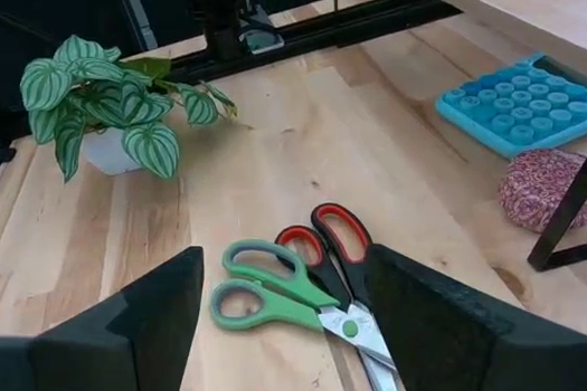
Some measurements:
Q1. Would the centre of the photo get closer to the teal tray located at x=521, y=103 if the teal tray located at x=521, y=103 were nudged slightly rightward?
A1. No

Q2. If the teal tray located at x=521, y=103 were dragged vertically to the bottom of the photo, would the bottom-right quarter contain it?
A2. Yes

